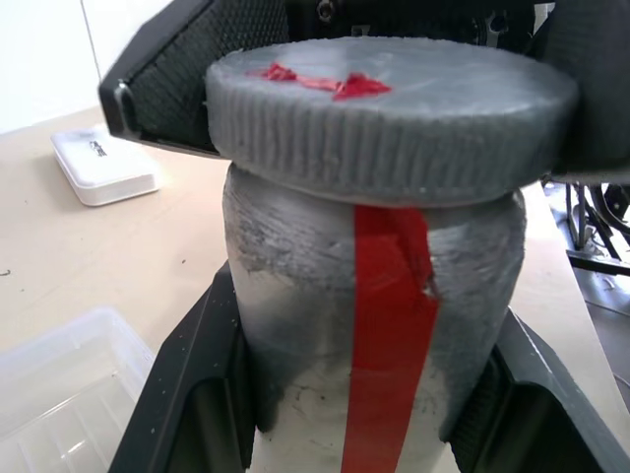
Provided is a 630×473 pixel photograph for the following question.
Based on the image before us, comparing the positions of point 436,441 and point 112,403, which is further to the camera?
point 112,403

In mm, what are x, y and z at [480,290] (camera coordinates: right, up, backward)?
(24, -7, -55)

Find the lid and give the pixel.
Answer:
(394, 112)

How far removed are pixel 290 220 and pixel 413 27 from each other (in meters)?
0.067

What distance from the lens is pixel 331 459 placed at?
6.7cm

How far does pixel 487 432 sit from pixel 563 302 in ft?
1.004

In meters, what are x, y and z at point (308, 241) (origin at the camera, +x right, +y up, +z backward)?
(-0.001, -0.001, -0.054)

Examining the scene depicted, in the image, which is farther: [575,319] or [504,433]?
[575,319]

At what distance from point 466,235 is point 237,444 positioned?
5.1 centimetres

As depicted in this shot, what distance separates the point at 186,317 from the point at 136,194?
398 millimetres

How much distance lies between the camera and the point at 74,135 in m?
0.457

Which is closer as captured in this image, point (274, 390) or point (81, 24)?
point (274, 390)

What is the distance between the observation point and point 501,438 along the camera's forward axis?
62mm

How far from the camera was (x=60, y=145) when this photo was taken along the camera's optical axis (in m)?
0.431

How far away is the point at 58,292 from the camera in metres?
0.301

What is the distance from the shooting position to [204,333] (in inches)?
2.54

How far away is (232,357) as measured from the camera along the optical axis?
0.061 m

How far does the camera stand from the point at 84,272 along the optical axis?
324mm
